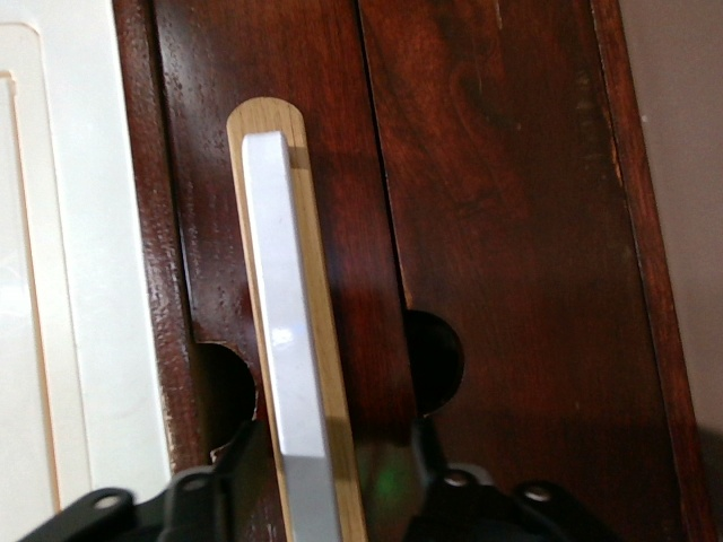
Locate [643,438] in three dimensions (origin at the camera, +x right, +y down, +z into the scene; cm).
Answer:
(11.0, 6.4, 17.3)

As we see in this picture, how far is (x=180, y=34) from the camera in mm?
168

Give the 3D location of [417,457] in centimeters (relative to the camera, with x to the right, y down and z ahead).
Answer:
(1.6, 5.6, 13.5)

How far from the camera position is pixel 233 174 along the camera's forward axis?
16.4 centimetres

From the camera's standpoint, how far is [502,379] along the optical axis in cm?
17.0

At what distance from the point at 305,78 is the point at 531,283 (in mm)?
120

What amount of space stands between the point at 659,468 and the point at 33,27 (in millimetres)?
295

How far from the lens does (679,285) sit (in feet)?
0.56

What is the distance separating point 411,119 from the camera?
172 millimetres

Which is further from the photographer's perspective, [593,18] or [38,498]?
[593,18]

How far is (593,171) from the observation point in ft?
0.58

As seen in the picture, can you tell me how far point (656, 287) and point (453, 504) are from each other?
132 millimetres

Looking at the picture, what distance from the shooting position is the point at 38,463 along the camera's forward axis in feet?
0.52

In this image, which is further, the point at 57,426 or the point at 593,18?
the point at 593,18

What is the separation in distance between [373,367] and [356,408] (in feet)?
0.05

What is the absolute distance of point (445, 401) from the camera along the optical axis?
0.17 m
